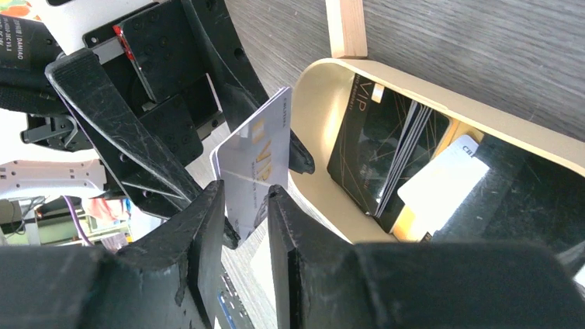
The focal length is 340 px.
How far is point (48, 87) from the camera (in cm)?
22.4
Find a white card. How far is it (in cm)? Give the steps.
Location: (437, 188)
Edge pixels: (429, 162), (463, 200)
Size in the image = √((463 - 429)² + (200 - 162)²) = 51 px
Actual size ≈ 2.5 cm
Depth = focal length · actual size / size in the image = 340 · 2.5 / 51 = 16.7 cm
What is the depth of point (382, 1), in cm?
21.6
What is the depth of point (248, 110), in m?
0.200
